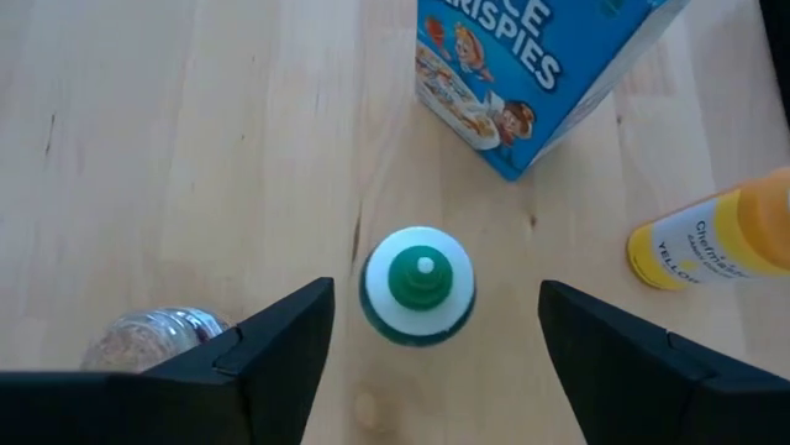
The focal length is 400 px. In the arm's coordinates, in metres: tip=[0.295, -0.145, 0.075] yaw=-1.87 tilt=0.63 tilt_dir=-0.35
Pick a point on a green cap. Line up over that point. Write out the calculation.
Green cap: pixel (417, 284)
Where the gripper would land: (435, 296)
Error right in the picture ≈ -0.006 m
Error up in the picture ≈ 0.001 m
Picture right, in the arm's axes = (cos(yaw), sin(yaw)) = (cos(-1.87), sin(-1.87)) = (-0.295, -0.956)
Picture up, in the arm's axes = (-sin(yaw), cos(yaw)) = (0.956, -0.295)
Move = error right * picture right + error up * picture up = -0.006 * (-0.295, -0.956) + 0.001 * (0.956, -0.295) = (0.003, 0.005) m
Target = tip + move = (0.295, -0.145) + (0.003, 0.005) = (0.298, -0.140) m
Distance to move = sqrt(0.003^2 + 0.005^2) = 0.006 m
Already lined up (within 0.02 m)? 0.006 < 0.02, so yes
